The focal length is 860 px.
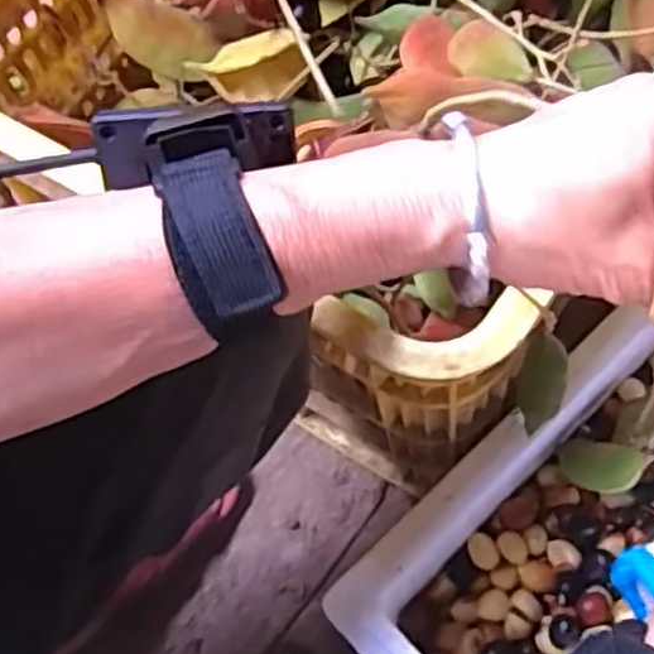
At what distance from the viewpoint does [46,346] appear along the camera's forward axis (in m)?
0.271

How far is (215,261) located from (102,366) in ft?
0.174

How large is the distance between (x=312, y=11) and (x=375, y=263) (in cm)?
33.5

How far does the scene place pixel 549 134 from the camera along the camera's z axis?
0.865 feet

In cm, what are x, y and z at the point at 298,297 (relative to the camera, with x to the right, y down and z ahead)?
(-0.8, -1.0, 28.2)

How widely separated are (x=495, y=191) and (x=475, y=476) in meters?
0.276

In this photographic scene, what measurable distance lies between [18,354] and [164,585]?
44.7cm

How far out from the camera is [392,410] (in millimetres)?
503

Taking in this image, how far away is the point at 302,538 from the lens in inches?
26.40

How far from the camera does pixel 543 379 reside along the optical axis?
1.490ft

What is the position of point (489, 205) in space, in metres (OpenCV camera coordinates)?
(0.050, -0.037, 0.256)

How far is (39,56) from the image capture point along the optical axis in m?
0.599

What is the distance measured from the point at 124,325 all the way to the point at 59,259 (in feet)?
0.089

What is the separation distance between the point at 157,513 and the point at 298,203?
0.164 metres

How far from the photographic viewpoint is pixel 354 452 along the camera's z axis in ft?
2.223

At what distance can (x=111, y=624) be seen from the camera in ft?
2.177

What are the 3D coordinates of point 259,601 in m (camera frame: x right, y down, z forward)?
(-0.048, 0.207, 0.654)

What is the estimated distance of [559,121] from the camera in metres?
0.266
